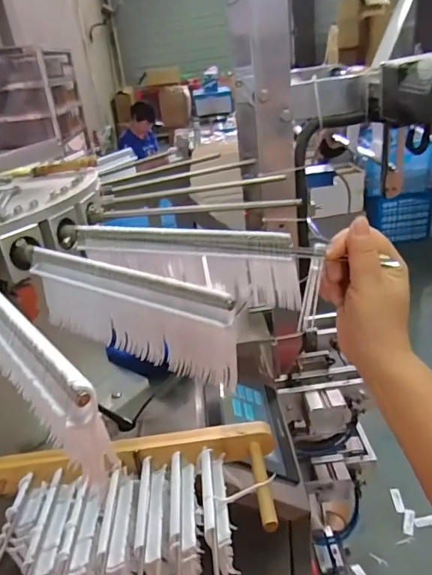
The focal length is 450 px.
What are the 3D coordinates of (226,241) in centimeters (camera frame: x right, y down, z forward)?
(0.9, -4.0, 39.1)

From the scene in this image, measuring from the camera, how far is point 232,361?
12.30 inches

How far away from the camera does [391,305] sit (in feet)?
1.112

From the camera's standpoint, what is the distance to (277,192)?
27.25 inches

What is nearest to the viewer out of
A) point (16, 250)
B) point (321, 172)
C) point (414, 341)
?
point (16, 250)

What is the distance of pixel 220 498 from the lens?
0.382 meters

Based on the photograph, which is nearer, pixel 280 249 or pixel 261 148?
pixel 280 249

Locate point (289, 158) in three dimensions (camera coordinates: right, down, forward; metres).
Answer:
(0.108, -0.189, 0.656)

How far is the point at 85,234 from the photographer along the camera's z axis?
44.5cm

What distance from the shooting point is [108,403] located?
0.662 m

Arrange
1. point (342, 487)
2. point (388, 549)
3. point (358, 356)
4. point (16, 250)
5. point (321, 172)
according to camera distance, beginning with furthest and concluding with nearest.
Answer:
point (388, 549), point (342, 487), point (321, 172), point (16, 250), point (358, 356)

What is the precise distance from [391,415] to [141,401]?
1.340 ft

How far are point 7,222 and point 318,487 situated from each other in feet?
2.981

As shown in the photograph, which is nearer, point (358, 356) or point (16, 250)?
point (358, 356)

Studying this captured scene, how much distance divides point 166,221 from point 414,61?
1.591 ft

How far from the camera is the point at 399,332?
34.3 cm

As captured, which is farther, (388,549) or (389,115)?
(388,549)

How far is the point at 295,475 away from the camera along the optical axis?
62.8cm

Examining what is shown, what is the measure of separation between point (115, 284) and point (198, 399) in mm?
366

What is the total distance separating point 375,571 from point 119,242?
144.0 cm

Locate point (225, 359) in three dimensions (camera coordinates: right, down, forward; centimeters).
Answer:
(0.7, 5.1, 31.4)

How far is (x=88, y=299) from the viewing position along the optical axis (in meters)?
0.397
